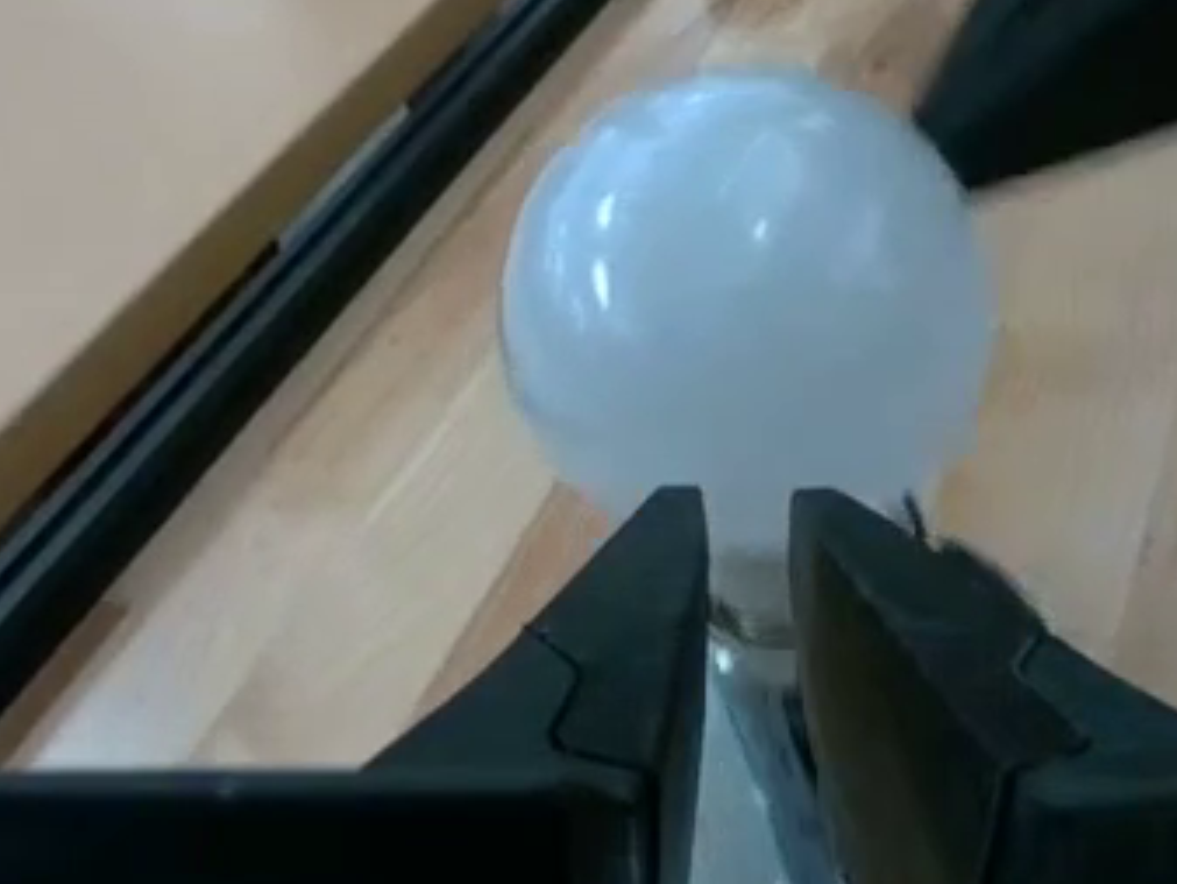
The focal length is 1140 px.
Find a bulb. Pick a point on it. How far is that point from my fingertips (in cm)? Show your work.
Where the fingertips would meet: at (750, 536), depth: about 11.0 cm
Bulb: at (749, 291), depth: about 12.4 cm
Forward = object depth - fingertip depth = 12.4 - 11.0 = 1.4 cm
Right of the fingertips: about 0.1 cm
Down from the fingertips: about -2.4 cm
Distance = sqrt(forward^2 + right^2 + down^2) = sqrt(1.4^2 + 0.1^2 + (-2.4)^2) = 2.8 cm
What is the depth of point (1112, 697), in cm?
6.6
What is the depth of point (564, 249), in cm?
13.4
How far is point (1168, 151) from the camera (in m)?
0.328
